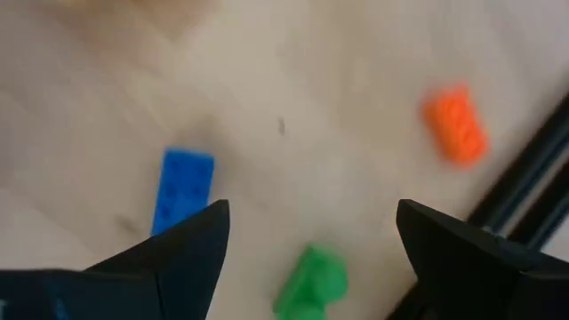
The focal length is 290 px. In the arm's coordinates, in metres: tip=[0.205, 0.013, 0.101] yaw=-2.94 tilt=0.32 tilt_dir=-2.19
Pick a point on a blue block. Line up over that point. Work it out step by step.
Blue block: at (185, 192)
Spot straight below the gripper: (264, 164)
Error right in the image ≈ -0.056 m
Error up in the image ≈ -0.014 m
Image right, in the arm's axes = (cos(yaw), sin(yaw)) = (cos(-2.94), sin(-2.94)) = (-0.980, -0.200)
Image up, in the arm's axes = (-sin(yaw), cos(yaw)) = (0.200, -0.980)
Move = error right · image right + error up · image up = -0.056 · (-0.980, -0.200) + (-0.014) · (0.200, -0.980) = (0.052, 0.025) m
New position = tip + move = (0.205, 0.013) + (0.052, 0.025) = (0.257, 0.038) m
Length of the move = √(0.052² + 0.025²) = 0.058 m
Lined up already (within 0.02 m)? 0.058 ≥ 0.02, so no
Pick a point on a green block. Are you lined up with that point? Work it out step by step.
Green block: at (310, 280)
Spot straight below the gripper: (264, 164)
Error right in the image ≈ 0.031 m
Error up in the image ≈ -0.086 m
Image right, in the arm's axes = (cos(yaw), sin(yaw)) = (cos(-2.94), sin(-2.94)) = (-0.980, -0.200)
Image up, in the arm's axes = (-sin(yaw), cos(yaw)) = (0.200, -0.980)
Move = error right · image right + error up · image up = 0.031 · (-0.980, -0.200) + (-0.086) · (0.200, -0.980) = (-0.048, 0.078) m
New position = tip + move = (0.205, 0.013) + (-0.048, 0.078) = (0.157, 0.091) m
Length of the move = √((-0.048)² + 0.078²) = 0.092 m
Lined up (within 0.02 m)? 0.092 ≥ 0.02, so no
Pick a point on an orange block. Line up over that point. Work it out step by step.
Orange block: at (455, 124)
Spot straight below the gripper: (264, 164)
Error right in the image ≈ 0.157 m
Error up in the image ≈ 0.031 m
Image right, in the arm's axes = (cos(yaw), sin(yaw)) = (cos(-2.94), sin(-2.94)) = (-0.980, -0.200)
Image up, in the arm's axes = (-sin(yaw), cos(yaw)) = (0.200, -0.980)
Move = error right · image right + error up · image up = 0.157 · (-0.980, -0.200) + 0.031 · (0.200, -0.980) = (-0.148, -0.062) m
New position = tip + move = (0.205, 0.013) + (-0.148, -0.062) = (0.057, -0.049) m
Length of the move = √((-0.148)² + (-0.062)²) = 0.160 m
Lined up already (within 0.02 m)? 0.160 ≥ 0.02, so no
